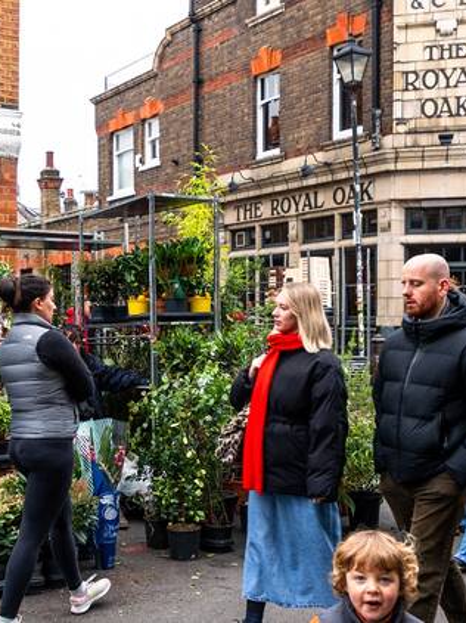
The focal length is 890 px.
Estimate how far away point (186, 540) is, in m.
6.47
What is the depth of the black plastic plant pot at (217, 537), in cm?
668.4
